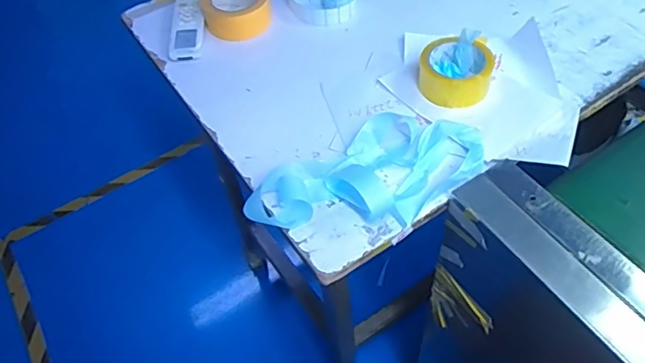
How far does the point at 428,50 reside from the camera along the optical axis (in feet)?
2.49

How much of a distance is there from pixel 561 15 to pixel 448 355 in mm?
718

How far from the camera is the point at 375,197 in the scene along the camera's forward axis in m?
0.62

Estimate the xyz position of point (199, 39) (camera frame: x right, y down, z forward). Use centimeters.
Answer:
(-19.8, -22.8, 86.8)

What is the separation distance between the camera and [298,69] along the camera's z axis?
831 millimetres

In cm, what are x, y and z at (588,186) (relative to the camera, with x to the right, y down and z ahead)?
(31.3, 0.6, 63.6)

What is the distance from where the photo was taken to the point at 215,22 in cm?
88.7

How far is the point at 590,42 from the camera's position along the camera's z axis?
0.81m

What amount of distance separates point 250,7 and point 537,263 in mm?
593

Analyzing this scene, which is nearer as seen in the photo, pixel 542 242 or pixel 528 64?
pixel 542 242

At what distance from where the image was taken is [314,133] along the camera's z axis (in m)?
0.74

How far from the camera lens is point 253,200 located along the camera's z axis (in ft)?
2.13

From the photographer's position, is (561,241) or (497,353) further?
(497,353)

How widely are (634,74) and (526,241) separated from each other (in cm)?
35.6

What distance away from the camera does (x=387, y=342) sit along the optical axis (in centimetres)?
121.1

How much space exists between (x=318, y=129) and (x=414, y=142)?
133 millimetres

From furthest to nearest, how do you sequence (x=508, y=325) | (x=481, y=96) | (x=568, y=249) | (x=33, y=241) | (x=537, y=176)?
(x=33, y=241), (x=508, y=325), (x=481, y=96), (x=537, y=176), (x=568, y=249)

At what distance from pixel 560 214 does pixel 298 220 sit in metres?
0.30

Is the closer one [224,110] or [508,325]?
[224,110]

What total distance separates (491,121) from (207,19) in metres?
0.48

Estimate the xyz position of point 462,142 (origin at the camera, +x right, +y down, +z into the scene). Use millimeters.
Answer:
(178, -50, 687)

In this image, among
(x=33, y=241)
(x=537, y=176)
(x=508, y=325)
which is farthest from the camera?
(x=33, y=241)

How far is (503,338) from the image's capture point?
1.13 m
